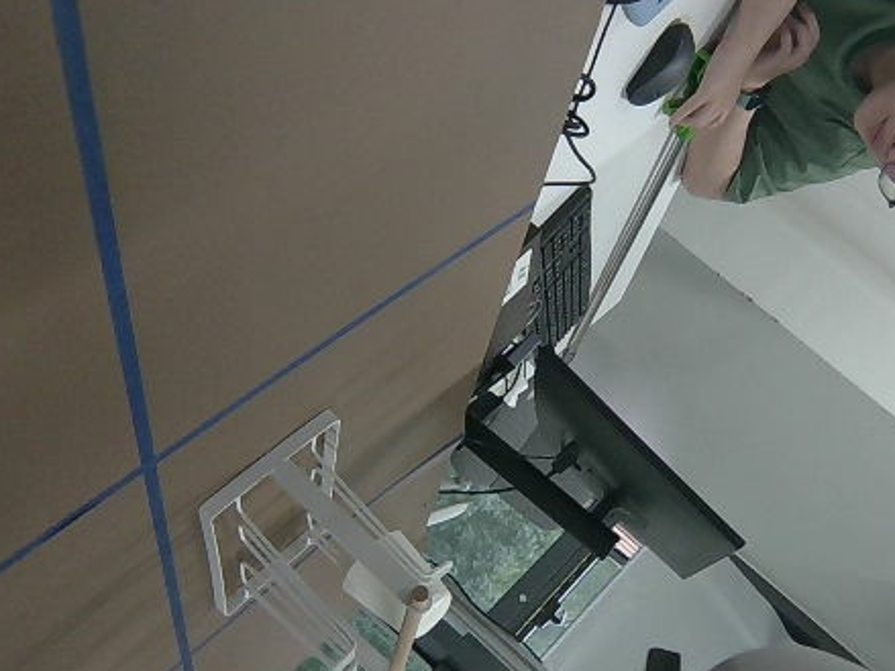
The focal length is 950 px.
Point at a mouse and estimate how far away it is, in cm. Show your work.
Location: (665, 68)
Edges: (639, 104), (690, 31)
Apparent size = sqrt((690 - 639)**2 + (104 - 31)**2) = 89 px
Physical size ~ 10.0 cm
Distance = focal length * physical size / apparent size = 950 * 10.0 / 89 = 106.7 cm
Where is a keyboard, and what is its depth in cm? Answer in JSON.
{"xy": [561, 290], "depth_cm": 142.9}
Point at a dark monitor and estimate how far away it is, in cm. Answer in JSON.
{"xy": [651, 500], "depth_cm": 116.8}
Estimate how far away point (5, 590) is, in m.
0.572
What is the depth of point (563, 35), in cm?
66.3
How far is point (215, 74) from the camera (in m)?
0.418
